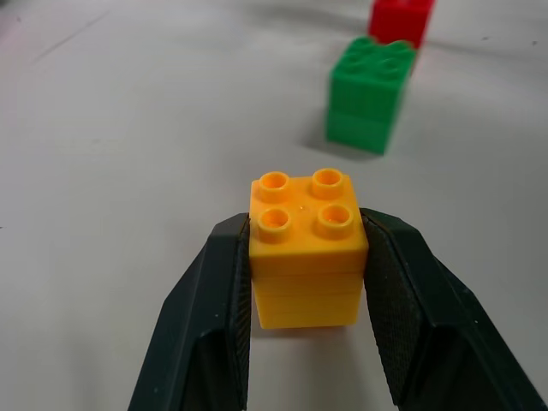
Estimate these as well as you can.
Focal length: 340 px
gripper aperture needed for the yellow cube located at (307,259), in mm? 29 mm
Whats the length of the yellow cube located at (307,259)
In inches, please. 1.8 in
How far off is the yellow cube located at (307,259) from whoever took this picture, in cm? 8.5 cm
